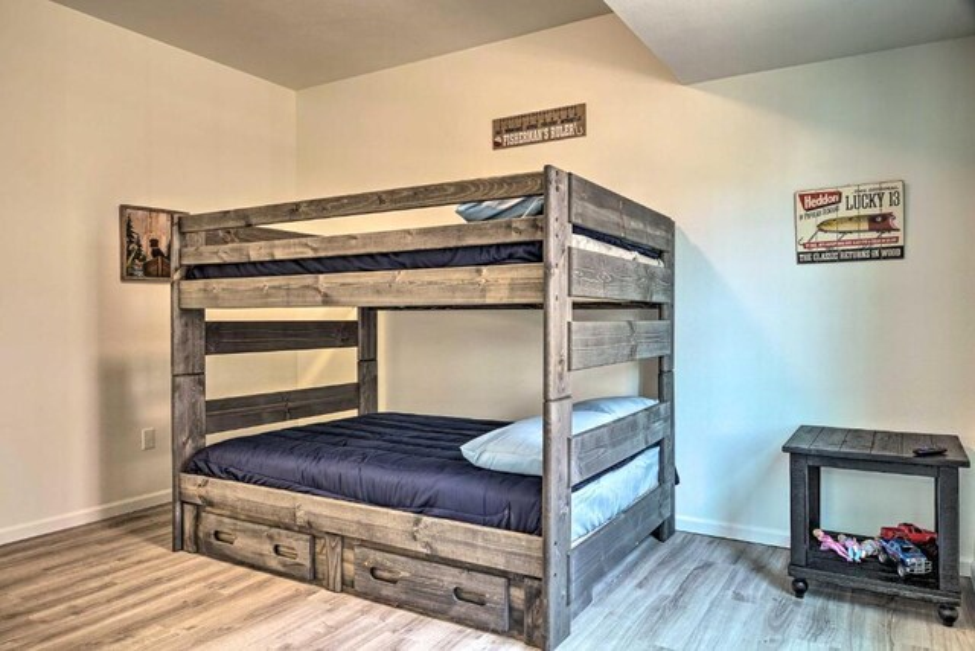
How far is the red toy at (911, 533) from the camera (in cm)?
264.3
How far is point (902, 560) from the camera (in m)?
2.468
